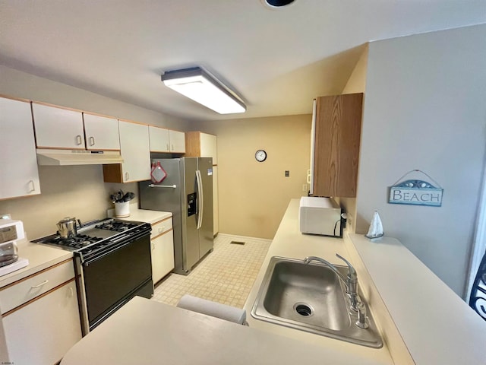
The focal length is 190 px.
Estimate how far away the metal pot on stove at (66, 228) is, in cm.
187.9
